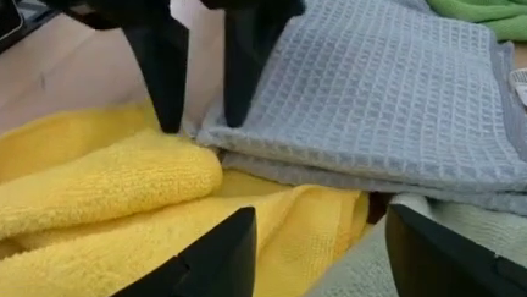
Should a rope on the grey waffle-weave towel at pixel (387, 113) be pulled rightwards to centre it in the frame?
no
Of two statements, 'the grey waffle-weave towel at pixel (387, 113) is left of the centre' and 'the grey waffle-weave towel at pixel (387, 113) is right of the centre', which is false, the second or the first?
the first
